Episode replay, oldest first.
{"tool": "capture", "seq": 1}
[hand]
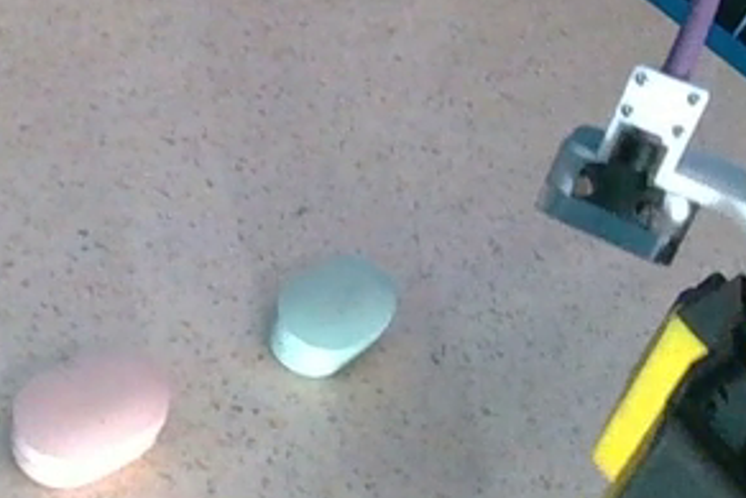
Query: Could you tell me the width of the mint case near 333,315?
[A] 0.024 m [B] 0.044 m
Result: [B]
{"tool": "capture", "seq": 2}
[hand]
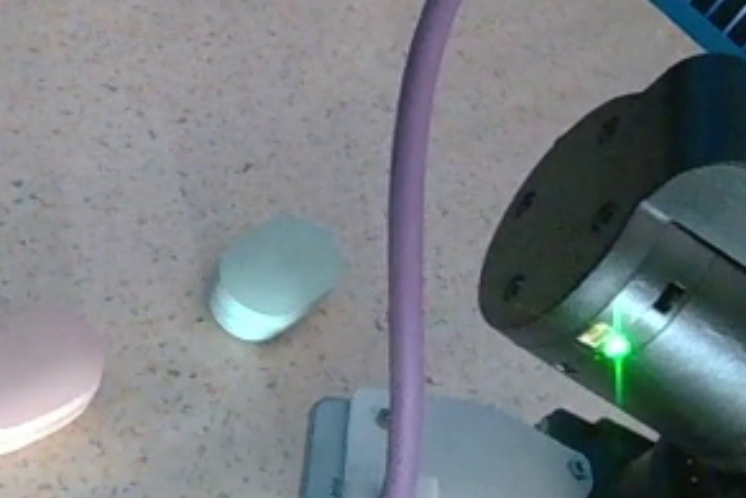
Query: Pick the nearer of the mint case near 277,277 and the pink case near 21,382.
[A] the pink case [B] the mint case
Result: [A]
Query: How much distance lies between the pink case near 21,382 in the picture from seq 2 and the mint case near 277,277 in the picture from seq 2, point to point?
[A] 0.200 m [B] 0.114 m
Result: [B]
